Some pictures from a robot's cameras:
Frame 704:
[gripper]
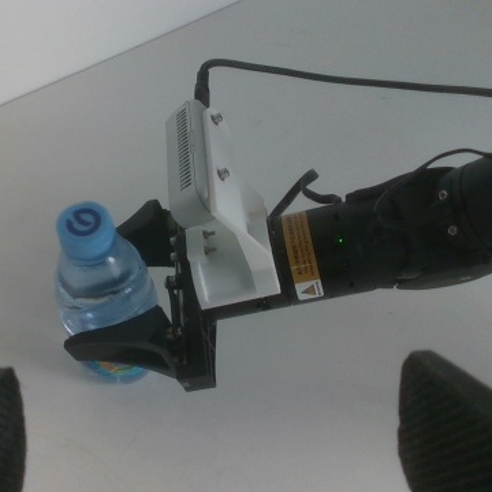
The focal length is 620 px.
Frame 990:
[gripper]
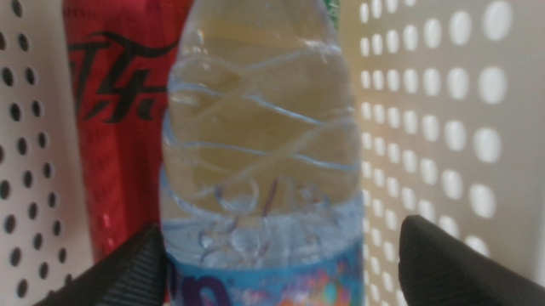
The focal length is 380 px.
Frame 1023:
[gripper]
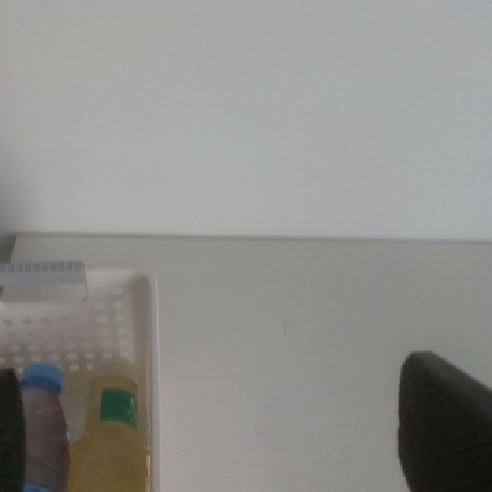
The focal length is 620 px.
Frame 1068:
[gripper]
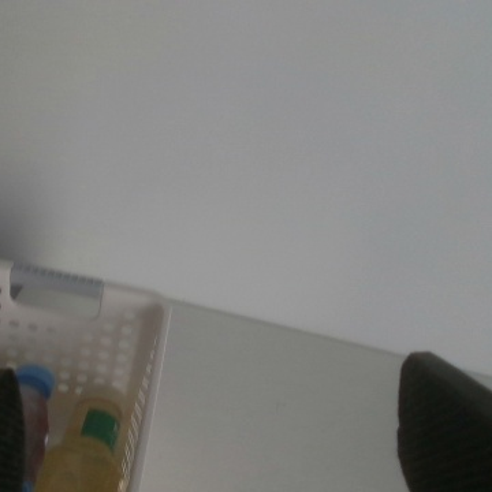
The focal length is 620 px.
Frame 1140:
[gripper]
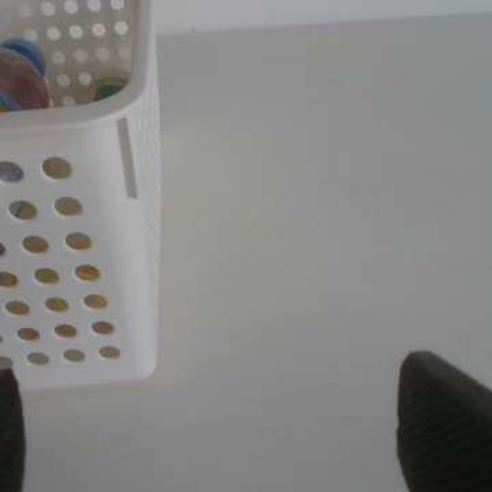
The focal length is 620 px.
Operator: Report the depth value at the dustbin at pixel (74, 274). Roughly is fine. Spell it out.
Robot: ten inches
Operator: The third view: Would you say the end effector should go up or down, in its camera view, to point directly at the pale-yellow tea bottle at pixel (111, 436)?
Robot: down
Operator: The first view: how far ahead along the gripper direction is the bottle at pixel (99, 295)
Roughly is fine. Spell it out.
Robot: nine inches
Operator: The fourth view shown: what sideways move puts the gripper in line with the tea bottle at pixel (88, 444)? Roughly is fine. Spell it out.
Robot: left three inches
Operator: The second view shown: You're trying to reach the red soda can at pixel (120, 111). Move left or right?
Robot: left
